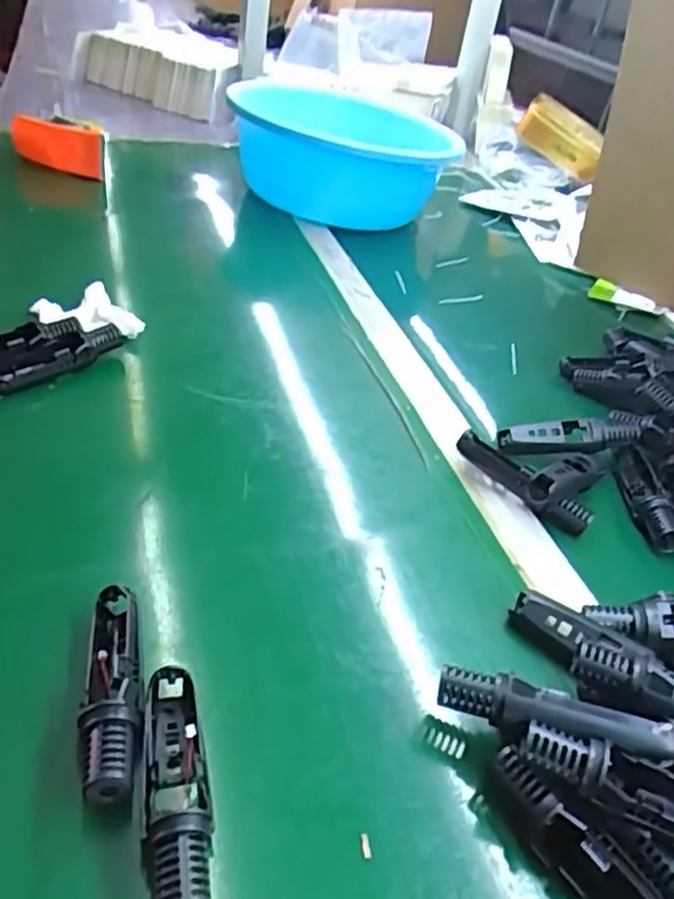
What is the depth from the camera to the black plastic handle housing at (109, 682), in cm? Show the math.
Opposite edges: (109, 585), (109, 805)
Physical size across the line of sight ≈ 11.7 cm
Apparent size = 805 − 585 = 220 px
Focal length ≈ 710 px
Depth = focal length × physical size ÷ apparent size = 710 × 11.7 ÷ 220 = 37.8 cm
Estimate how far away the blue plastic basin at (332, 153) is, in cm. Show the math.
Opposite edges: (228, 86), (462, 157)
Physical size across the line of sight ≈ 37.8 cm
Apparent size = √((462 − 228)² + (157 − 86)²) = 245 px
Depth = focal length × physical size ÷ apparent size = 710 × 37.8 ÷ 245 = 109.5 cm
